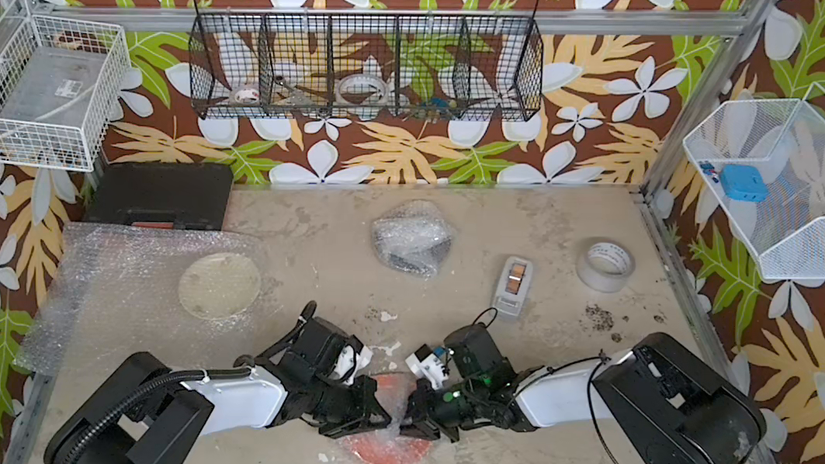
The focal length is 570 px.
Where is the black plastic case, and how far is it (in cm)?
(176, 195), 121.0 cm
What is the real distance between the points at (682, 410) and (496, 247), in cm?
62.5
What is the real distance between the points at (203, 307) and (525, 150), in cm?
72.7
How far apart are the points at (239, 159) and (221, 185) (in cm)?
7.1
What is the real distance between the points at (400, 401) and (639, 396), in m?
0.404
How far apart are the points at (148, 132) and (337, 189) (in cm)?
40.3
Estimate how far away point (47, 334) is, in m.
0.985
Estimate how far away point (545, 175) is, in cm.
125.9
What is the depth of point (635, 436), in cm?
51.6
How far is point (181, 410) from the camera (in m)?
0.486
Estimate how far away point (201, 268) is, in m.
1.073
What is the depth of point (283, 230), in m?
1.158
